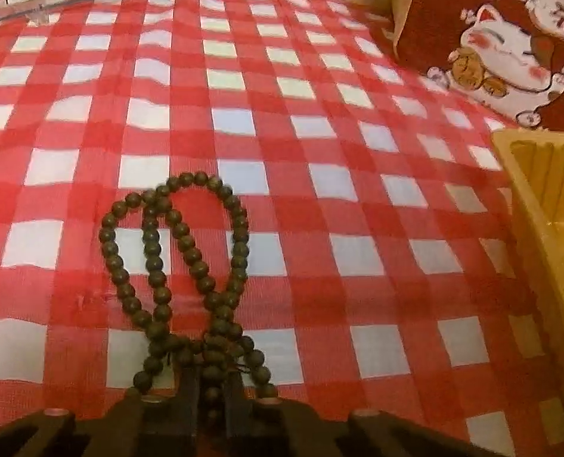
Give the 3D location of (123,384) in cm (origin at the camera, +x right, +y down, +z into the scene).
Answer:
(-6.1, 6.1, 15.8)

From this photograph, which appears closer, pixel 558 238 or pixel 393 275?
pixel 393 275

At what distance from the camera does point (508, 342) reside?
0.226 metres

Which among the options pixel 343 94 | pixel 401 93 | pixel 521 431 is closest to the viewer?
pixel 521 431

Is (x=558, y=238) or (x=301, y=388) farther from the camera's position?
(x=558, y=238)

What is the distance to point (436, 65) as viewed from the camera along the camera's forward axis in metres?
0.414

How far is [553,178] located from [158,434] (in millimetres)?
311

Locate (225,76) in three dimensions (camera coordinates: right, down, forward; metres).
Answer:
(-0.040, -0.116, 0.322)

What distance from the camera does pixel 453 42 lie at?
39.3 centimetres

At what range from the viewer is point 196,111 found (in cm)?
28.2

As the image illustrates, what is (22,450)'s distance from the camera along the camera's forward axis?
62 millimetres

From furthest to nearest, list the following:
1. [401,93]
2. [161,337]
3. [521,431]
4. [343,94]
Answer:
[401,93] > [343,94] > [521,431] > [161,337]

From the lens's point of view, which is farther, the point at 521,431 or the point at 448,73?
the point at 448,73

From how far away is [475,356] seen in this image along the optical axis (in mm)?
214

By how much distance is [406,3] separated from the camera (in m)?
0.394

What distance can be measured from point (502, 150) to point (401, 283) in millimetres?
110

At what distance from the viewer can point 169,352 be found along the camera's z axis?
0.168 meters

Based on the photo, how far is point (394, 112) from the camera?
1.152ft

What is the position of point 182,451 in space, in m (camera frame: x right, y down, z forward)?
(-0.021, 0.050, 0.089)

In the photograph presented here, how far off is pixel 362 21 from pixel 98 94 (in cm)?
35.4

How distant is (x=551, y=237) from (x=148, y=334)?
210 millimetres

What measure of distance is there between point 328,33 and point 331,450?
17.22 inches

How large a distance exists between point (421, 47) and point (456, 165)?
0.153m
